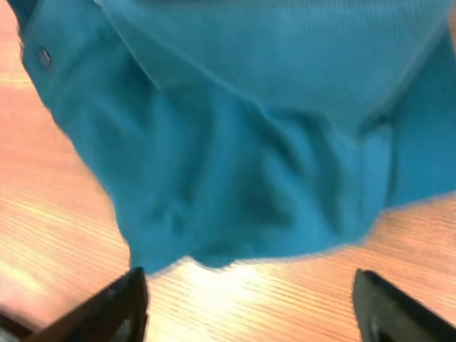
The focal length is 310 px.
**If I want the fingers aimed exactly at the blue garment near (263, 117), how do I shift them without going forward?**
right: 0.1 inches and up: 1.1 inches

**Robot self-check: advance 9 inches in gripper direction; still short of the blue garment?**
no

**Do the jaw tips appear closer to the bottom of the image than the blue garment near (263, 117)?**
yes

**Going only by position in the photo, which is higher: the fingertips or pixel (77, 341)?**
the fingertips

